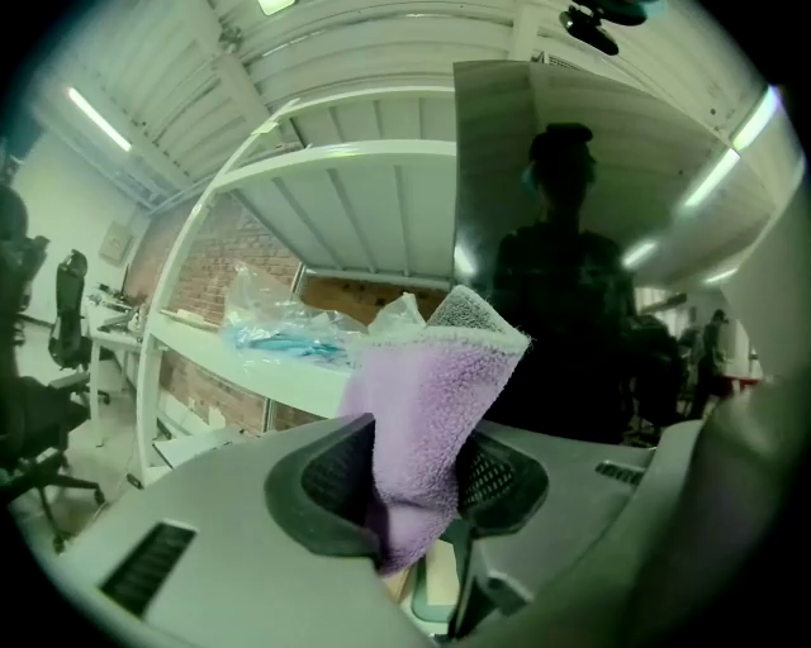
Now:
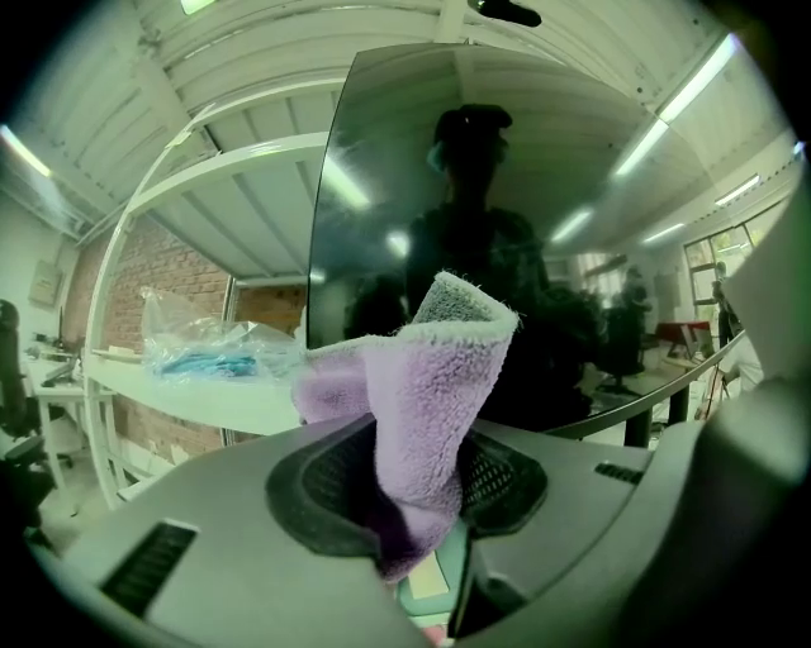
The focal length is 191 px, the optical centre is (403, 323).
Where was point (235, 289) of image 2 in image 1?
[303, 275]
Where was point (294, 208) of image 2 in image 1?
[381, 208]
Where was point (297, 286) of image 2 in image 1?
[363, 282]
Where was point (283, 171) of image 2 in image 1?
[378, 172]
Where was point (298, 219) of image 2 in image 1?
[381, 220]
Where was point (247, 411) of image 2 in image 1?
[335, 399]
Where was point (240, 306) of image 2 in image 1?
[305, 292]
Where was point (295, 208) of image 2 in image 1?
[382, 209]
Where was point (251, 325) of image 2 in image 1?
[338, 315]
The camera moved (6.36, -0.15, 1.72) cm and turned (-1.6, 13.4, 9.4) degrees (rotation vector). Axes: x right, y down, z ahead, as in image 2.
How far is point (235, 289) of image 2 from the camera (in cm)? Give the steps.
Match in image 1: (303, 275)
Lens distortion: too large to triangulate
Estimated depth ≈ 72.7 cm
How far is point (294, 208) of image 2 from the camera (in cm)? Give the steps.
Match in image 1: (381, 208)
Lens distortion: too large to triangulate
Estimated depth ≈ 40.4 cm
